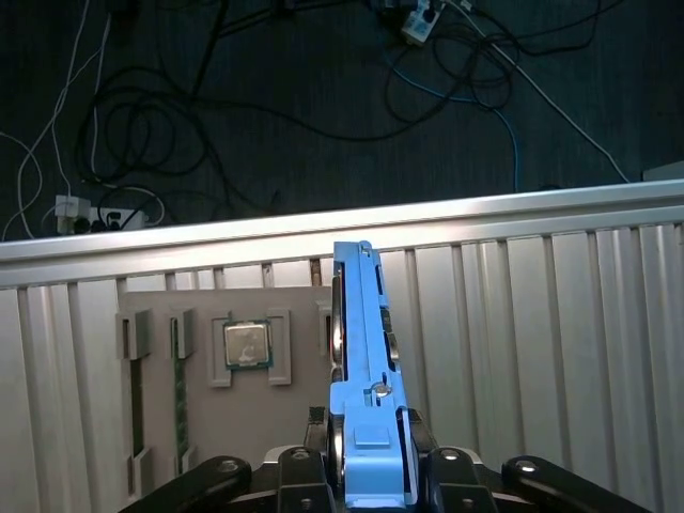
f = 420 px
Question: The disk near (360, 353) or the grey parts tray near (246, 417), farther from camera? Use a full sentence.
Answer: Of the two, the disk near (360, 353) and the grey parts tray near (246, 417), the farther is the grey parts tray.

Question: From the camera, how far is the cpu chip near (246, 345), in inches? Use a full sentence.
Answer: The estimated depth of the cpu chip near (246, 345) from the camera is 13.0 inches.

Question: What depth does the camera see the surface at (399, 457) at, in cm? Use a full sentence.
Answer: From the lens, the surface at (399, 457) is about 11.1 centimeters away.

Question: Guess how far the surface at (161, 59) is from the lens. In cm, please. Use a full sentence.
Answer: The surface at (161, 59) has a depth from the camera of 116.2 centimeters.

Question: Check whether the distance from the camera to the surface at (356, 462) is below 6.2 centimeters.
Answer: no

